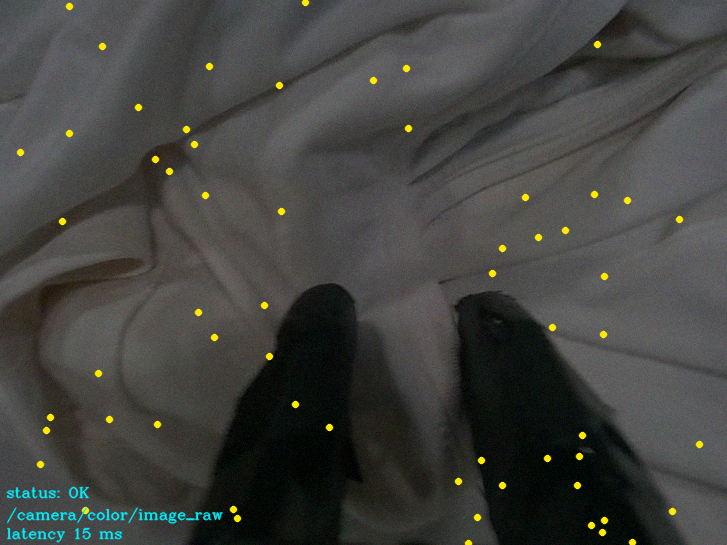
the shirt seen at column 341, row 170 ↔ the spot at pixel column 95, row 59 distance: 2.1 inches
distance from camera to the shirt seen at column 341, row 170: 4.0 inches
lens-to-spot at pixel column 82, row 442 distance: 5.3 inches
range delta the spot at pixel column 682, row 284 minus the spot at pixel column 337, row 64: 0.8 inches
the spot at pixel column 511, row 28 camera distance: 3.5 inches
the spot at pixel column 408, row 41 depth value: 3.6 inches
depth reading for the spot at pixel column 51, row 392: 5.1 inches
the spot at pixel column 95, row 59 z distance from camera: 3.6 inches
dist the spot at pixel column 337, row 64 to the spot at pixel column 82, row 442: 5.0 inches
